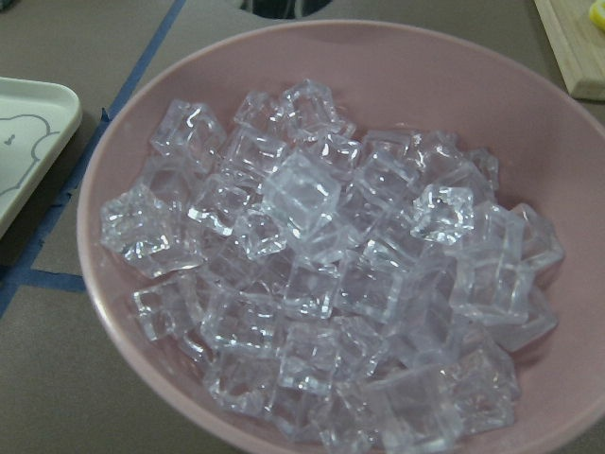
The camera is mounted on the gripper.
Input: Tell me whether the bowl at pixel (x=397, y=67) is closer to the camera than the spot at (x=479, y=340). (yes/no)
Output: No
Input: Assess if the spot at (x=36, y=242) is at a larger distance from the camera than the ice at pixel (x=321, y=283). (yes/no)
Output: Yes
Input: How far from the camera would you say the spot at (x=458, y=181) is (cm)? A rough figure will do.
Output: 20 cm
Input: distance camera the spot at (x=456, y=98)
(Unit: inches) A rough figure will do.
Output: 9 in
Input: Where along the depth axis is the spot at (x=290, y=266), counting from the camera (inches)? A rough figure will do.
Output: 7 in
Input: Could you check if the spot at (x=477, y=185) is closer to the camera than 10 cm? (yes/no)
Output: No
